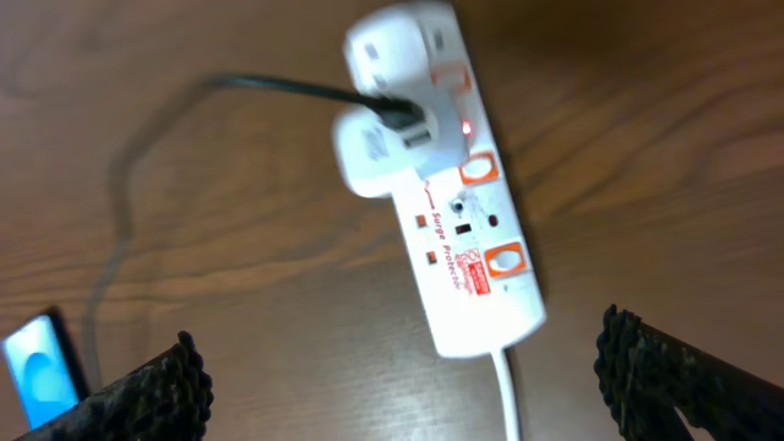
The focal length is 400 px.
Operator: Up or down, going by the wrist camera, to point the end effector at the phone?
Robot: Move down in the image.
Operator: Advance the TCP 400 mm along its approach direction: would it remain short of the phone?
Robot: No
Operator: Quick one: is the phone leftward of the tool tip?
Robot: Yes
